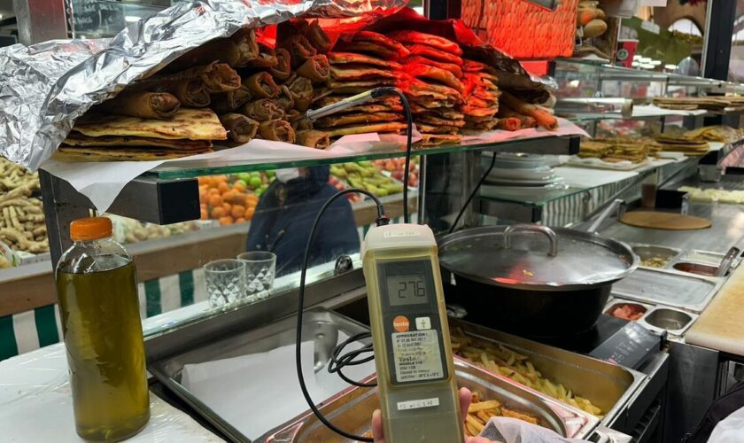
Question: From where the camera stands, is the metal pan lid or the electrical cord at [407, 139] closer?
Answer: The electrical cord.

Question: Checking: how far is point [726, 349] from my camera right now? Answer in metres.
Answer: 1.51 m.

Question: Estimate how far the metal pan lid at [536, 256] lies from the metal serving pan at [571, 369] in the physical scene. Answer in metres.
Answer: 0.23 m.

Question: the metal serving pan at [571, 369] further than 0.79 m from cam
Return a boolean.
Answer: True

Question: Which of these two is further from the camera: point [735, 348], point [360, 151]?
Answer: Point [735, 348].

